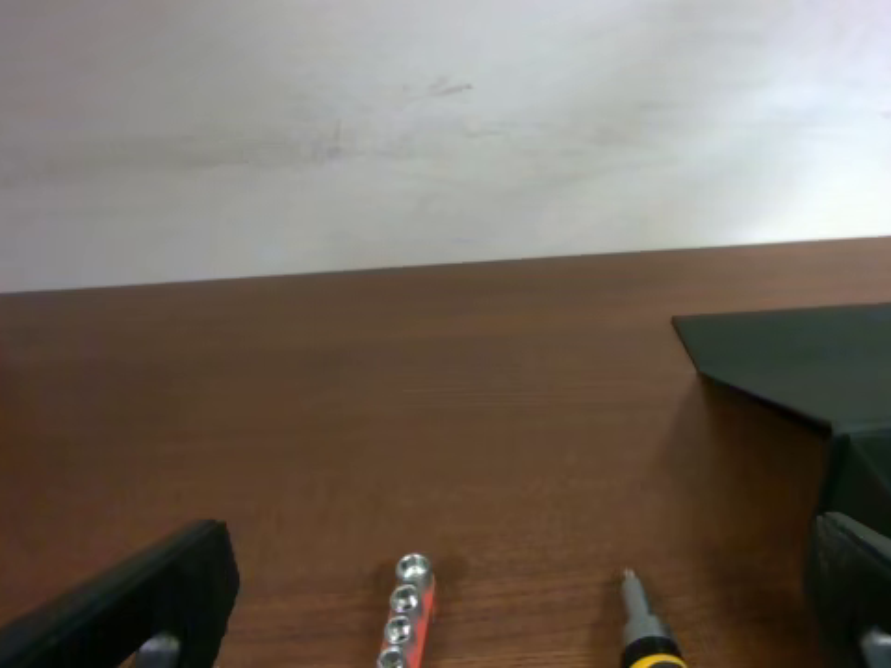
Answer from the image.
Judging by eye, the screwdriver is 24.1 centimeters from the camera.
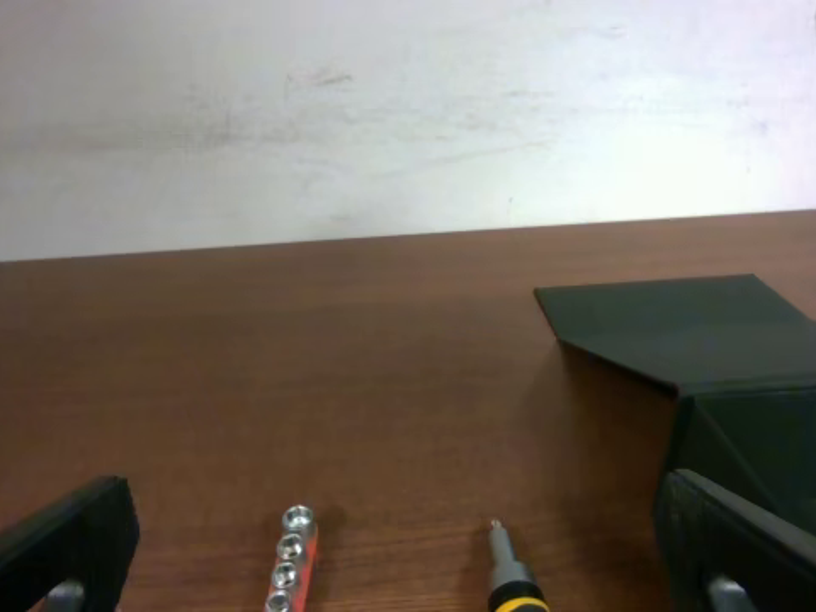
Judging by eye, the screwdriver is 24.0 centimeters from the camera.
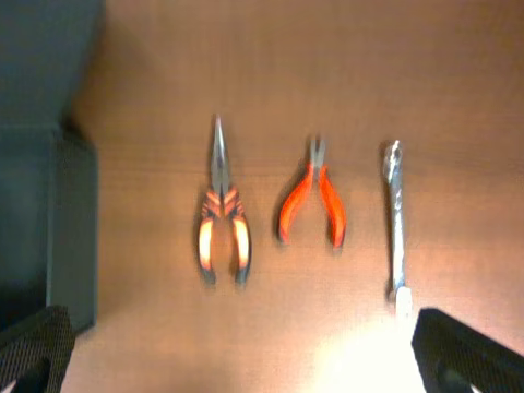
Judging by eye, the pliers at column 317, row 170 are 36.6 centimeters from the camera.
